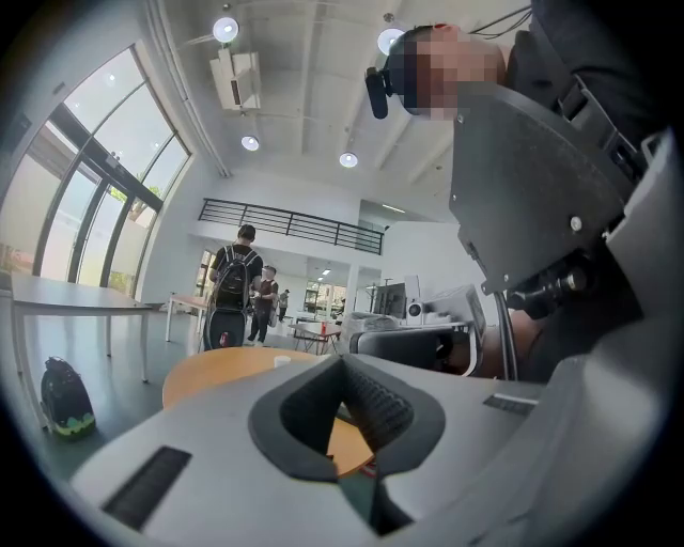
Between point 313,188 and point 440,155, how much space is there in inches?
207.47

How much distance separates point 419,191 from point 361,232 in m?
3.81

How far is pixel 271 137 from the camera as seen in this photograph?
4900 mm

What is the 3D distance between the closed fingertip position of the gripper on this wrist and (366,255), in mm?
5715

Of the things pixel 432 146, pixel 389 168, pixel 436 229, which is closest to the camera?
pixel 436 229

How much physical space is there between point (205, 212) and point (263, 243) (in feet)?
9.47

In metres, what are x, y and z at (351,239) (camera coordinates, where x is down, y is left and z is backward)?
(-1.111, -0.368, -5.993)

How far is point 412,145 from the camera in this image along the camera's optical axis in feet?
16.51

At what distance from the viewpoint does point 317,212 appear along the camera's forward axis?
5844 mm

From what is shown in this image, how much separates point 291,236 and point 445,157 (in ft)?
22.06

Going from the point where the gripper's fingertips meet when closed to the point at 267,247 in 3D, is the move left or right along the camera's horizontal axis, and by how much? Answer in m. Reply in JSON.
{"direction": "left", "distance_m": 2.473}

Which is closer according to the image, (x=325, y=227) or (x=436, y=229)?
(x=436, y=229)

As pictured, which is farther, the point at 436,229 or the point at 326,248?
the point at 326,248

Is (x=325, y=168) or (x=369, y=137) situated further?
(x=325, y=168)

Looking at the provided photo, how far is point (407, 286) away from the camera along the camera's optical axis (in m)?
3.19

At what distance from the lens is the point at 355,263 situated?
560.8 centimetres

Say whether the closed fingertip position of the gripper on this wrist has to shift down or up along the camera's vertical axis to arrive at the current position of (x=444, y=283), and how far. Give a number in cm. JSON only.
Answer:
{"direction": "down", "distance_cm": 23.7}

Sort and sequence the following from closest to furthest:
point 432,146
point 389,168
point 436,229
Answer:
point 436,229 < point 432,146 < point 389,168

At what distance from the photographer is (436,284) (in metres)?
3.07

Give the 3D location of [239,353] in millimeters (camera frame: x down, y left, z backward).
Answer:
(627, 754, -1001)

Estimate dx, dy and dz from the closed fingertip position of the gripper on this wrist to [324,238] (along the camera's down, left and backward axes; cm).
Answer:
(-115.9, 62.4, -563.3)

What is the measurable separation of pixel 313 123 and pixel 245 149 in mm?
3057

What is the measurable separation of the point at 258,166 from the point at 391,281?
6778 mm

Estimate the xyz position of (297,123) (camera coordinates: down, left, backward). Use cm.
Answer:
(-515.4, 153.9, -440.6)

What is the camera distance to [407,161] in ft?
19.01

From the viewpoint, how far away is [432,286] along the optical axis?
3178 millimetres

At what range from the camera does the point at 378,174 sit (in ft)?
21.71
